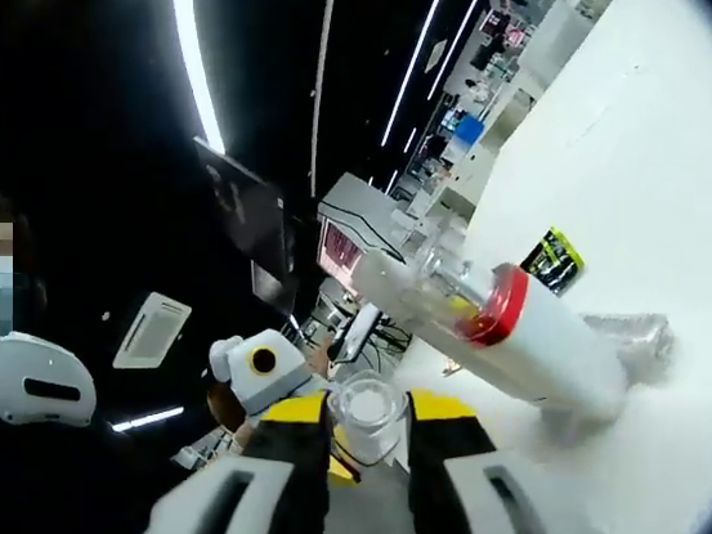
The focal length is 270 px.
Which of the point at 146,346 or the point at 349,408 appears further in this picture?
the point at 146,346

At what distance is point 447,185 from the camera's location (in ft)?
9.798

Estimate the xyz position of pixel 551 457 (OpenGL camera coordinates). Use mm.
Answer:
(135, -133, -115)

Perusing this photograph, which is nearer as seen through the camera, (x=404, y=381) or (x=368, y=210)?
(x=404, y=381)

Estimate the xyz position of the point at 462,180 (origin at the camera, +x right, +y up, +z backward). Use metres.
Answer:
(1.181, 0.972, -2.752)

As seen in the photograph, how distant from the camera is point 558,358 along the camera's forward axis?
0.300 ft

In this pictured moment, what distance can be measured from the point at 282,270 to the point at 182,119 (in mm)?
1737

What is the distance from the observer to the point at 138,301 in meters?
1.934

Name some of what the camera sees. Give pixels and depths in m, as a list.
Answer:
- tube (547, 337): 0.092 m
- red collar (501, 308): 0.096 m

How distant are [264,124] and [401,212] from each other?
2378 mm

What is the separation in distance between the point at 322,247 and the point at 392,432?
2.657 feet

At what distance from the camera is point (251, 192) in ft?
2.026

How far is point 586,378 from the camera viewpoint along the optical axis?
0.090m

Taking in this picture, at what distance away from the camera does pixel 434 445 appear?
0.062 m

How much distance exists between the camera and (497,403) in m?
0.220

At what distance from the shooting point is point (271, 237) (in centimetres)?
76.8

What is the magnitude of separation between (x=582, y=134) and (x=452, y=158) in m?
2.730

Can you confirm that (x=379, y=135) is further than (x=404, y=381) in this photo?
Yes
